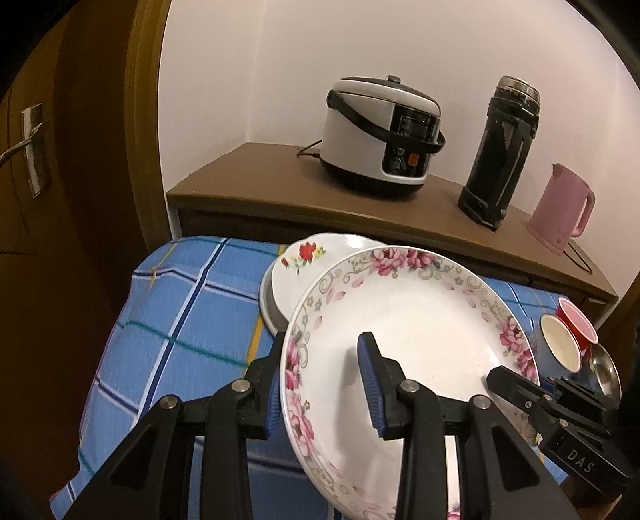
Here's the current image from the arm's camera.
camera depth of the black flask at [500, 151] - 33.0cm
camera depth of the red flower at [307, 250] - 28.8cm
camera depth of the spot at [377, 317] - 15.4cm
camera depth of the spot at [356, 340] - 14.0cm
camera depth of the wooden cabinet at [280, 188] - 37.0cm
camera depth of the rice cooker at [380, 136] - 31.8cm
